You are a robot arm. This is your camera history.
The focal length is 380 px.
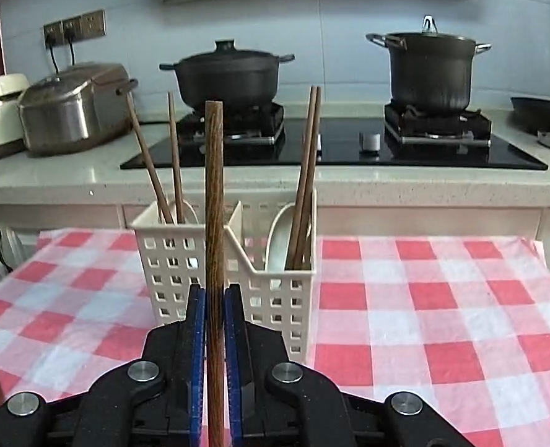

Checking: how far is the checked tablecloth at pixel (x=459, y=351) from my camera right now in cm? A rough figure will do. 34 centimeters
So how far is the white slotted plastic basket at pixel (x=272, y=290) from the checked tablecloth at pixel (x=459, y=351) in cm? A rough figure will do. 21 centimeters
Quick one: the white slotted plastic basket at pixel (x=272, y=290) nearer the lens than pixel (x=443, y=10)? yes
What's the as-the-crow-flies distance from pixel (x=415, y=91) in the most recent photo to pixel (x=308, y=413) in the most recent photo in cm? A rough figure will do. 77 centimeters
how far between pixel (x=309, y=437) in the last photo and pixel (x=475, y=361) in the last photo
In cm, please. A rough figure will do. 34 centimeters
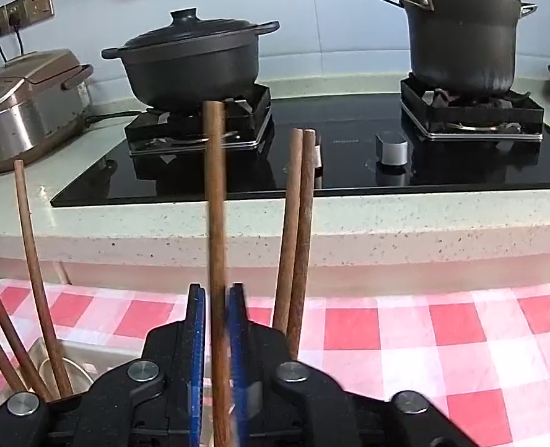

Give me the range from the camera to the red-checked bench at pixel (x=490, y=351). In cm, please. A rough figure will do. 32 centimeters
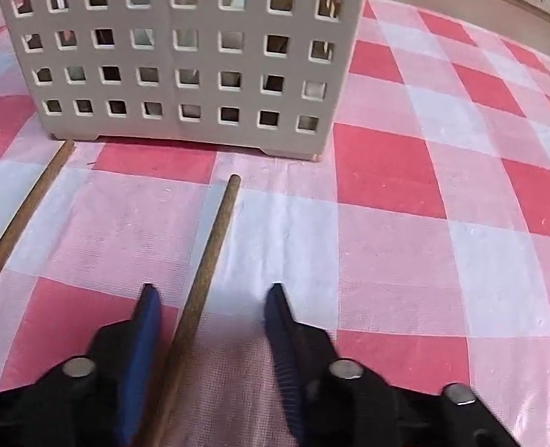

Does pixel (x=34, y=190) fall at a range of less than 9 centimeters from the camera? no
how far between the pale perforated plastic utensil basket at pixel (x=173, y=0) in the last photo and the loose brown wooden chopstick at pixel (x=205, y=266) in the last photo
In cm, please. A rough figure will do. 10 centimeters
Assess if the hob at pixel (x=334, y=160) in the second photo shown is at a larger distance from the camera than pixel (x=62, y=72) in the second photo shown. no
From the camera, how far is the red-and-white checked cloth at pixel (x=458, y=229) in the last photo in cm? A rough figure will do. 17 centimeters
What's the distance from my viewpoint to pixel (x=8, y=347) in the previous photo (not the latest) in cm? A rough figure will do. 36 centimeters
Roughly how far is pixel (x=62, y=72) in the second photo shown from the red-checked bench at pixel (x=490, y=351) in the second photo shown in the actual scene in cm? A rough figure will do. 88 centimeters
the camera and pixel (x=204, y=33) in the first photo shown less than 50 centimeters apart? no
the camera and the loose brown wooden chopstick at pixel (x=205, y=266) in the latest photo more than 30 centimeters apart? no
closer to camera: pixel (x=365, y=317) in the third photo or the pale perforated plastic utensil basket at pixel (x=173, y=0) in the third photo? the pale perforated plastic utensil basket at pixel (x=173, y=0) in the third photo
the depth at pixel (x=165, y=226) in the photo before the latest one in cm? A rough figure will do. 39 centimeters
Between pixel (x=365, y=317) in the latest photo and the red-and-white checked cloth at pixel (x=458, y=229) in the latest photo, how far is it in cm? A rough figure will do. 7 centimeters
